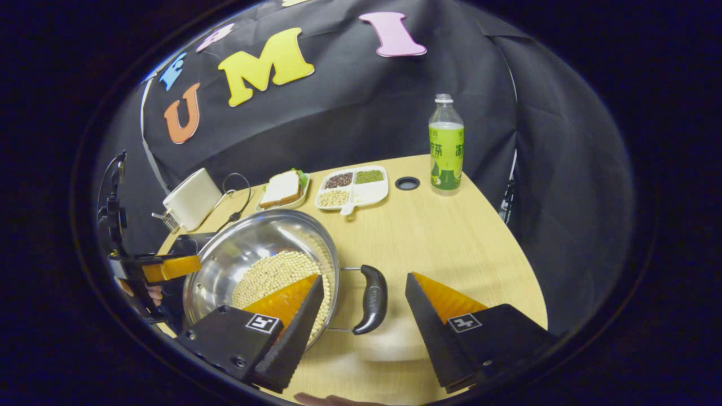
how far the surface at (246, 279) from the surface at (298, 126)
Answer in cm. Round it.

56

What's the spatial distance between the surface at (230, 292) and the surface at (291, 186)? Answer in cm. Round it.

31

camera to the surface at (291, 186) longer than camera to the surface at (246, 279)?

yes

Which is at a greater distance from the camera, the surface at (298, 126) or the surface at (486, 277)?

surface at (298, 126)

